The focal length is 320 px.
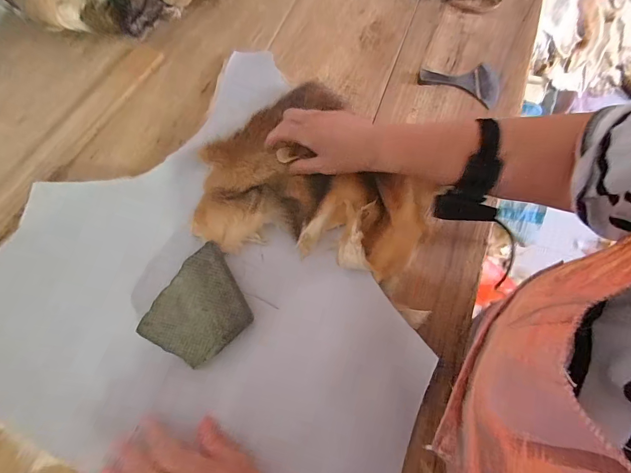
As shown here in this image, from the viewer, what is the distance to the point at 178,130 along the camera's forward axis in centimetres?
50.4

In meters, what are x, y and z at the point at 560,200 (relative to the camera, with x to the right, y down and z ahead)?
(0.271, -0.040, 0.353)

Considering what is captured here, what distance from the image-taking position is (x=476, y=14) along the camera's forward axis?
1.838 feet

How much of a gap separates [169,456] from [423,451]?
0.27 meters

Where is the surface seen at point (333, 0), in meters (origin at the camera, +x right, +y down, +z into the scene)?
(0.032, -0.421, 0.571)

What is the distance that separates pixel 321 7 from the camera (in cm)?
56.6

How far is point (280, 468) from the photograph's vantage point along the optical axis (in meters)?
0.34

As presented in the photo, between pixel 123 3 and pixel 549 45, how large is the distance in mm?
1168

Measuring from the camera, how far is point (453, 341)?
0.40m

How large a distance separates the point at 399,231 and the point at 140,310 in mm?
343

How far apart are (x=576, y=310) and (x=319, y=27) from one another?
0.56m

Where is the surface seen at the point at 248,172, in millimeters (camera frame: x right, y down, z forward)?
(-92, -88, 446)

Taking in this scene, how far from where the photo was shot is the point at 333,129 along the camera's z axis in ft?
1.29

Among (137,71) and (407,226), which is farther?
(137,71)

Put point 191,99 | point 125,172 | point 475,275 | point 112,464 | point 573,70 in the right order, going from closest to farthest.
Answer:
point 112,464
point 475,275
point 125,172
point 191,99
point 573,70

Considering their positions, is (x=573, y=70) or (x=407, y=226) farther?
(x=573, y=70)

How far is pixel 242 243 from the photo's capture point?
0.42 metres

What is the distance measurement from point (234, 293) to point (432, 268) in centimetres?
25.3

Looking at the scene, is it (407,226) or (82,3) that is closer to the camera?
(407,226)

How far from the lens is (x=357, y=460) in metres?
0.36

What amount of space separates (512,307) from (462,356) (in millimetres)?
157

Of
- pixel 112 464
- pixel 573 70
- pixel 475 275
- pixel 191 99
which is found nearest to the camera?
pixel 112 464

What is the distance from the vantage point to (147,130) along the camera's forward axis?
1.637 ft
